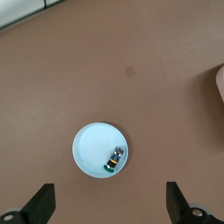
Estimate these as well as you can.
Which has the larger distance to the camera, the spot at pixel column 20, row 186 or the spot at pixel column 131, row 73?
=> the spot at pixel column 20, row 186
Where along the depth axis is the green-capped switch at column 115, row 159, counting from the camera?
=> approx. 590 millimetres
Kindly provide the distance between the spot at pixel column 85, row 41 and the spot at pixel column 207, row 18.
=> approx. 377 millimetres
Checking: how far is the pale blue plate at column 88, row 147 from my camera right now?
=> approx. 640 millimetres
How far would I have to move to get from the green-capped switch at column 115, row 159 to the pale blue plate at column 88, row 147 in a straight line?
=> approx. 105 millimetres
So how far away from us is the spot at pixel column 99, row 5 in this picture?
=> approx. 595 millimetres
Work out how far the spot at pixel column 85, row 41 is from the camera's viewpoint.
=> approx. 613 millimetres
I'd like to know which is nearer the camera: the spot at pixel column 112, row 188 or the spot at pixel column 207, row 18.
=> the spot at pixel column 207, row 18
